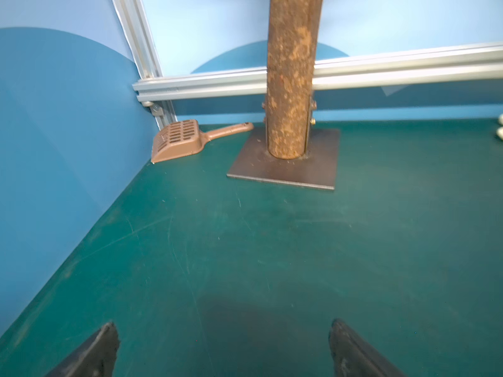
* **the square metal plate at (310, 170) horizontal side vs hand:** Right
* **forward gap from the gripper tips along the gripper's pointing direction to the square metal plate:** 20.3 cm
